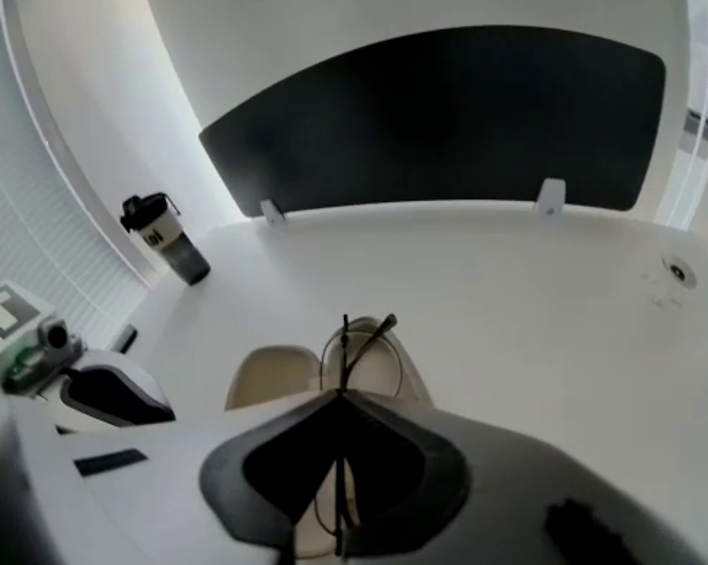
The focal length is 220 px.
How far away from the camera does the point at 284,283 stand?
325 mm

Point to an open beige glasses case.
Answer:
[273, 379]

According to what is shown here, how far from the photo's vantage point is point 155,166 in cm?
44.7

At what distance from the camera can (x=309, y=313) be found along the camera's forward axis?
0.270 metres

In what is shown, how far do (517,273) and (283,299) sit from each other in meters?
0.302

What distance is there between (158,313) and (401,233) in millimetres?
521

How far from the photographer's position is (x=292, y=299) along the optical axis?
296 millimetres

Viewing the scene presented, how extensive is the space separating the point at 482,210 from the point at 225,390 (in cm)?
44.2

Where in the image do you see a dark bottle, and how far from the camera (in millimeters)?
(172, 242), 340 millimeters

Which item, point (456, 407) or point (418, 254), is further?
point (418, 254)

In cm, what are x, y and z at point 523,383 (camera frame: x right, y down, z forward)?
(14.2, 8.4, 15.0)

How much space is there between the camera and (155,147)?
43.0cm

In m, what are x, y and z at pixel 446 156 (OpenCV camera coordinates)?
(0.132, -0.178, 0.277)

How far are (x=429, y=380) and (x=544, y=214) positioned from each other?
0.306m

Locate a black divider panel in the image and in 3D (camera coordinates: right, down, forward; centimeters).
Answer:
(446,111), at (12.1, -21.9, 23.1)

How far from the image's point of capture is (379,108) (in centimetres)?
25.4

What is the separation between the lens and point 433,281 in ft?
0.828

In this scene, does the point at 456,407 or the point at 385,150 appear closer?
the point at 456,407

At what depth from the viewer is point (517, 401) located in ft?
0.470

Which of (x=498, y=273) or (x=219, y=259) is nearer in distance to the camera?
(x=498, y=273)
